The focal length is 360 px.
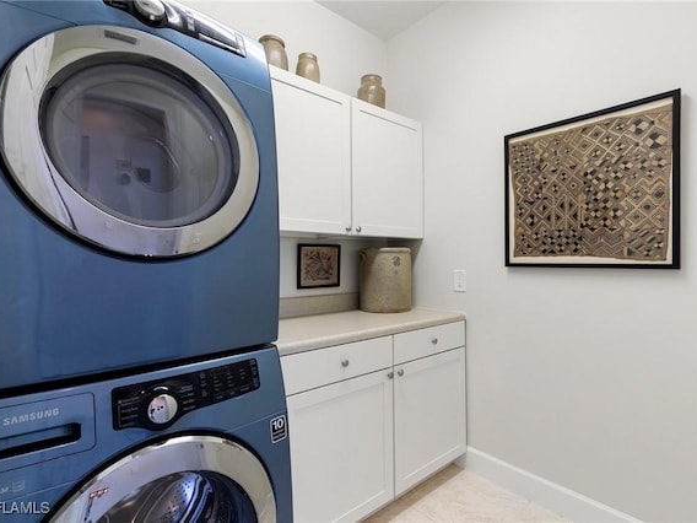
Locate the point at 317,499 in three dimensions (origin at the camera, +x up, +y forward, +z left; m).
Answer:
(-0.91, 1.38, 0.12)

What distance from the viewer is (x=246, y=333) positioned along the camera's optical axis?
0.89 metres

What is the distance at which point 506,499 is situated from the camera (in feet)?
5.73

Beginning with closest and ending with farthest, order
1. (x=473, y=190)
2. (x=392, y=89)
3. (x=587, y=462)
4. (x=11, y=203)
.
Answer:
(x=11, y=203) → (x=587, y=462) → (x=473, y=190) → (x=392, y=89)

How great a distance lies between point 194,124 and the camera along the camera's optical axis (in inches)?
33.3

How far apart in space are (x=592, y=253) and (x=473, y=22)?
1.41m

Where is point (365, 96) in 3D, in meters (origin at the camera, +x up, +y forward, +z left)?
(0.96, 2.09, -0.10)

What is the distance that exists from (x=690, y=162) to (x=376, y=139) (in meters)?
1.35

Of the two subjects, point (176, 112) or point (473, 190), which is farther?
point (473, 190)

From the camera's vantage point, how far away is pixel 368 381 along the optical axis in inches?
60.5

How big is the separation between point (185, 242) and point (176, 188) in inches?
5.4

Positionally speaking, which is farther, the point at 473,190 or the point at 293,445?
the point at 473,190

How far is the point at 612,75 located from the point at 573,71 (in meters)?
0.17

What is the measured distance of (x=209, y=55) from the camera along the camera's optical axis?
850mm

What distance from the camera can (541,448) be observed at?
171 cm

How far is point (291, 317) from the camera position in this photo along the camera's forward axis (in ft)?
6.43

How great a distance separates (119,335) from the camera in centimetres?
71

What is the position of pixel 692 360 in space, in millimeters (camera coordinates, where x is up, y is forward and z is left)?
(-368, 1307, -1283)

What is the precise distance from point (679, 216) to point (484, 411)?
127cm

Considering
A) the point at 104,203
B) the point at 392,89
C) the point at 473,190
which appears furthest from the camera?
the point at 392,89

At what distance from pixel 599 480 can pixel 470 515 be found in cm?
58

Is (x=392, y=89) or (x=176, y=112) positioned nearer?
(x=176, y=112)

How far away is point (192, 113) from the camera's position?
842 millimetres
